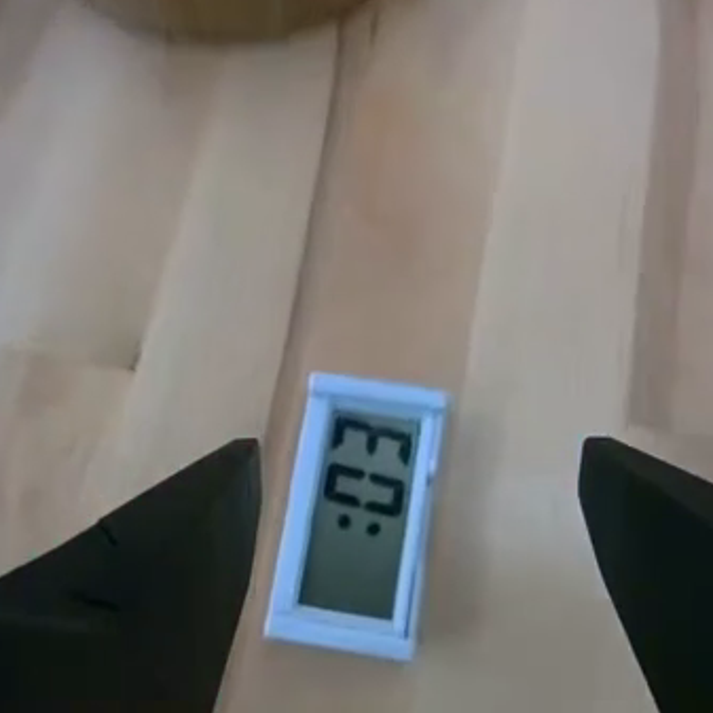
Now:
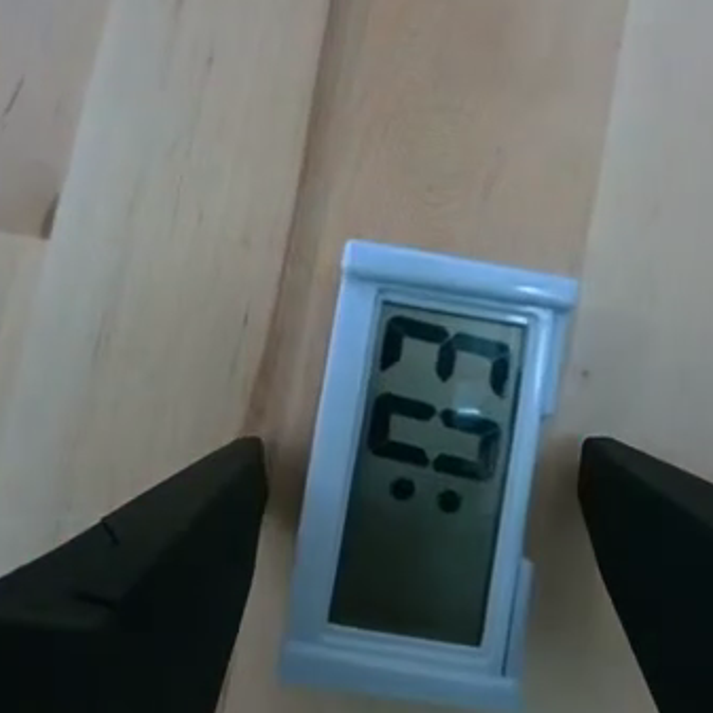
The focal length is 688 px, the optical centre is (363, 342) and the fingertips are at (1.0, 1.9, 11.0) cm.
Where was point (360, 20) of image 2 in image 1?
[325, 239]
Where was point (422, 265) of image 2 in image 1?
[356, 386]
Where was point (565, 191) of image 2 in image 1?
[451, 339]
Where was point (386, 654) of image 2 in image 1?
[333, 623]
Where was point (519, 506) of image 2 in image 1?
[414, 532]
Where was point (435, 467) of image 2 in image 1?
[364, 508]
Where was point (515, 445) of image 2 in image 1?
[412, 494]
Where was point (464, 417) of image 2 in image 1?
[382, 478]
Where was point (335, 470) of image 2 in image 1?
[302, 510]
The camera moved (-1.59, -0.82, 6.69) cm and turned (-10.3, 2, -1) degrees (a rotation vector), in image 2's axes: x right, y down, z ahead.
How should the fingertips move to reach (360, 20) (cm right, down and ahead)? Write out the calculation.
In image 1: (325, 239)
Lens distortion: small
With the camera's turn undone = (325, 239) rotated by (10.3, -2, 1) degrees = (302, 106)
Disparity in y = 106 - 20 = 86 px
Pixels from centre = 106 - 342 = -236 px
Depth = (focal length * move down - pixels from centre * move ahead) / disparity = (688 * (-0.82) - (-236) * 6.69) / 86 = (-564.16 - (-1578.84)) / 86 = 1014.68 / 86 = 11.8 cm
Right of the camera = (x - centre x) * depth / focal length = (360 - 363) * 11.8 / 688 = -0.1 cm
Down from the camera = (y - centre y) * depth / focal length = (20 - 342) * 11.8 / 688 = -5.5 cm
From the fingertips = (right, down, depth) - fingertips = (-0.1, -5.5, 11.8) - (1.0, 1.9, 11.0) = (-1.1, -7.4, 0.8) cm
Would the fingertips close on that exact spot? no
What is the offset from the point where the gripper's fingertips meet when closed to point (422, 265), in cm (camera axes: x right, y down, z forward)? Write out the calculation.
In image 1: (356, 386)
Lens distortion: small
With the camera's turn undone = (356, 386) rotated by (10.3, -2, 1) degrees = (332, 262)
Disparity in x = 332 - 422 = -90 px
Pixels from centre = 332 - 363 = -31 px
Depth = (focal length * move right - pixels from centre * move ahead) / disparity = (688 * (-1.59) - (-31) * 6.69) / (-90) = (-1093.92 - (-207.39)) / (-90) = -886.53 / (-90) = 9.9 cm
Right of the camera = (x - centre x) * depth / focal length = (422 - 363) * 9.9 / 688 = 0.8 cm
Down from the camera = (y - centre y) * depth / focal length = (265 - 342) * 9.9 / 688 = -1.1 cm
From the fingertips = (right, down, depth) - fingertips = (0.8, -1.1, 9.9) - (1.0, 1.9, 11.0) = (-0.2, -3.0, -1.1) cm
Would the fingertips close on that exact spot? no
